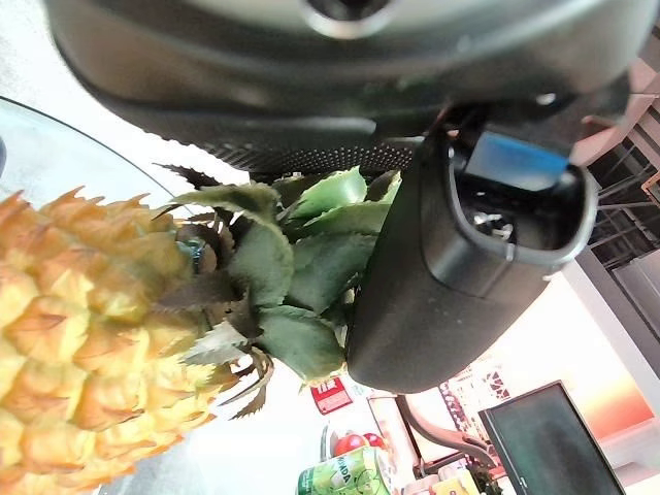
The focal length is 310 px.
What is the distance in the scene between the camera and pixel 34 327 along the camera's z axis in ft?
0.216

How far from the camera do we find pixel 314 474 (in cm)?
34.9

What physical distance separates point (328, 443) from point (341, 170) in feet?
1.511

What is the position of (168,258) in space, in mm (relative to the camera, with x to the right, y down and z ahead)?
(-47, -1, 84)

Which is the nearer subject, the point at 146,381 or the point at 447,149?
the point at 447,149

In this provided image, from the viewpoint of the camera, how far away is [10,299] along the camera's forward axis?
6.5 cm

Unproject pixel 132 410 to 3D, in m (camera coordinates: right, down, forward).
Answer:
(-0.054, 0.038, 0.079)

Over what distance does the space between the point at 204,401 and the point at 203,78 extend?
0.085 metres

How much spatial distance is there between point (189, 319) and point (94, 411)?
0.095 ft

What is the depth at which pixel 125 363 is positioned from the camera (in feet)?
0.251

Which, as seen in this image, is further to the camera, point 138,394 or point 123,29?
point 138,394

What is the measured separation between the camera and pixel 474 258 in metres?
0.049

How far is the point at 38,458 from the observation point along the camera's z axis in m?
0.069

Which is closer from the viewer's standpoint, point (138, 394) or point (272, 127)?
point (272, 127)

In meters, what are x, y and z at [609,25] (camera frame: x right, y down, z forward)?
(0.035, -0.031, 0.039)

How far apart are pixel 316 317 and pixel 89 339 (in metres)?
0.053

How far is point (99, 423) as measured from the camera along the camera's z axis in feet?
0.247

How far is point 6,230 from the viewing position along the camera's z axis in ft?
0.244

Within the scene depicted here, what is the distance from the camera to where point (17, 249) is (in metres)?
0.070

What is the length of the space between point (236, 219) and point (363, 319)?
1.70 inches

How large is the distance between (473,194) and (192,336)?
0.078 meters
